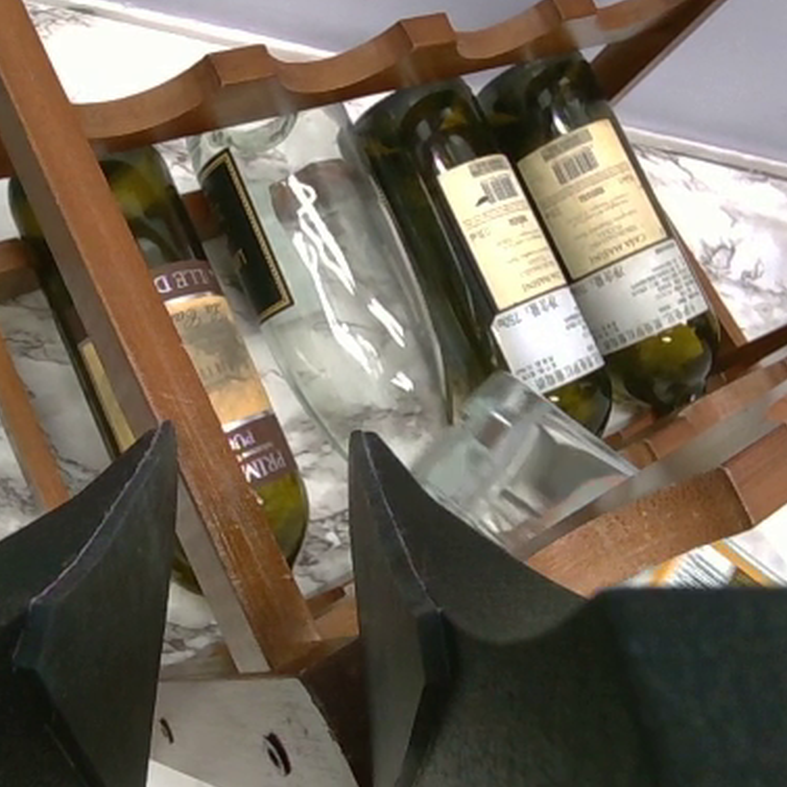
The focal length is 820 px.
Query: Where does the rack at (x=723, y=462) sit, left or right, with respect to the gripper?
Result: right
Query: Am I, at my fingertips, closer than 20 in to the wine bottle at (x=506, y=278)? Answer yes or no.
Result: yes
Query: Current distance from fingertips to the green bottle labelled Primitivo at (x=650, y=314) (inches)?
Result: 14.7
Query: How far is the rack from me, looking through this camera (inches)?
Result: 7.1
